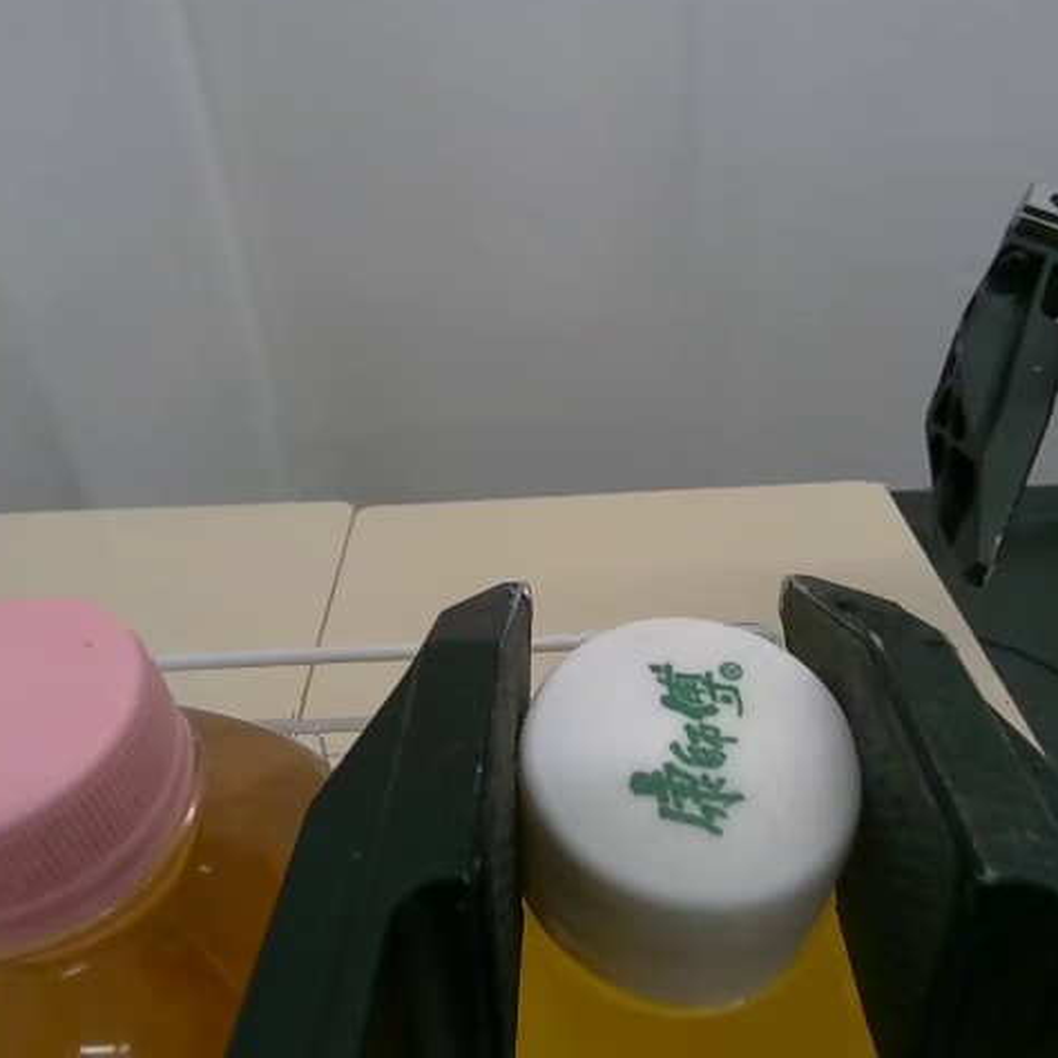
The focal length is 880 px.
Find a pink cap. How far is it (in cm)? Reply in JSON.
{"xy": [27, 733], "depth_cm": 7.7}
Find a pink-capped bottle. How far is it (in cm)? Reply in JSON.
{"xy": [81, 835], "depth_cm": 7.6}
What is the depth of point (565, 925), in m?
0.075
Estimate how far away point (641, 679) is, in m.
0.079
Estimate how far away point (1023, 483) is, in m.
0.142
